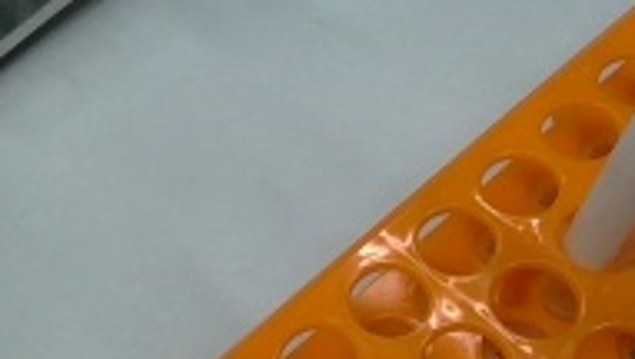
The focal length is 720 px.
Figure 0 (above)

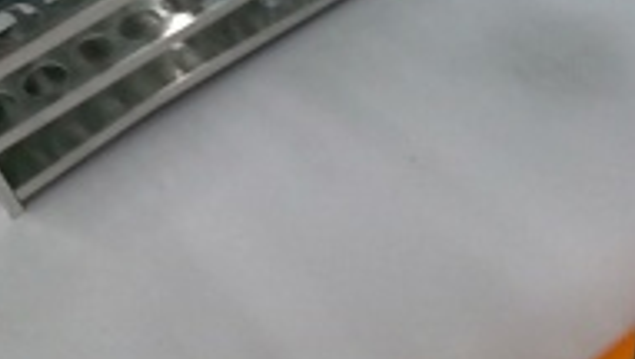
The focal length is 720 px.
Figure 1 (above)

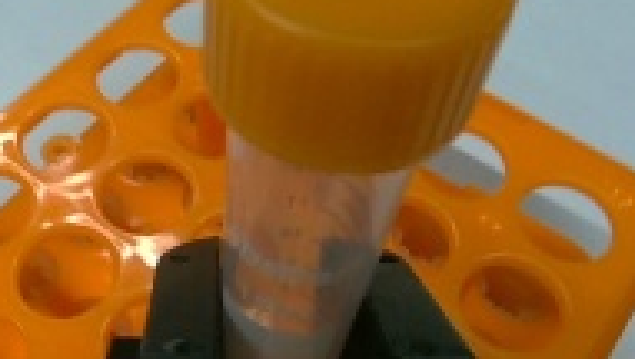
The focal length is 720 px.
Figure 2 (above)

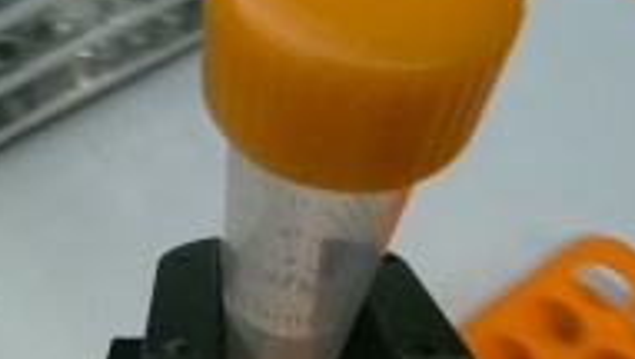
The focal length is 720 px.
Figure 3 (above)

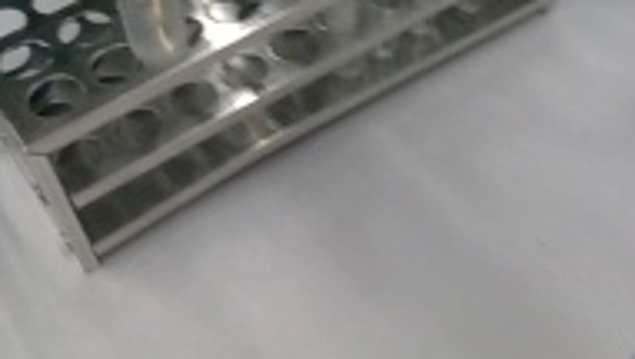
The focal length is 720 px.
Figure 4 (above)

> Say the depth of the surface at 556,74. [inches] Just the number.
13.1
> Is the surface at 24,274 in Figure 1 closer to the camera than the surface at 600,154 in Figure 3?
yep
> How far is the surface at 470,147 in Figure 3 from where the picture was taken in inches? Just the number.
13.6
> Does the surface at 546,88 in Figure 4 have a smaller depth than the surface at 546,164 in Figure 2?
nope
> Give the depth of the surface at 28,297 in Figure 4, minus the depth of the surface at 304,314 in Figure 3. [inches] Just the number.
7.4
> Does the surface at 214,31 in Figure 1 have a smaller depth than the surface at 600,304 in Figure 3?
nope
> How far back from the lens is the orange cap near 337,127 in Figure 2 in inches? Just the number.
1.9
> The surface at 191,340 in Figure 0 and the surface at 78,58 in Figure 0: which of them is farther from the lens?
surface at 78,58 in Figure 0
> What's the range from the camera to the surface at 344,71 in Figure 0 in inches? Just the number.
11.2
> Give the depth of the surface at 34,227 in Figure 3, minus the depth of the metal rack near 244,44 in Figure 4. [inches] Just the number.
2.0
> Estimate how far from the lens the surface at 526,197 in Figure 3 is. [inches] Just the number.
13.0
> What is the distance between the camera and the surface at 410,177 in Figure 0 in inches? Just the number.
9.9
